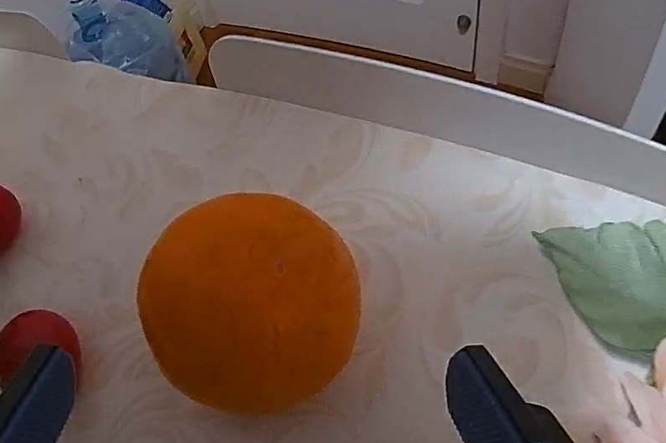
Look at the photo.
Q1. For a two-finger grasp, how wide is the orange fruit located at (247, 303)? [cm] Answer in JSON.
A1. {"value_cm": 5.8}

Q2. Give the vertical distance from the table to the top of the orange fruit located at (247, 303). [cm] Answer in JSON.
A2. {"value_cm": 4.7}

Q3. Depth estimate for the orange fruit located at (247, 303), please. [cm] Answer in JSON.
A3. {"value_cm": 12.0}

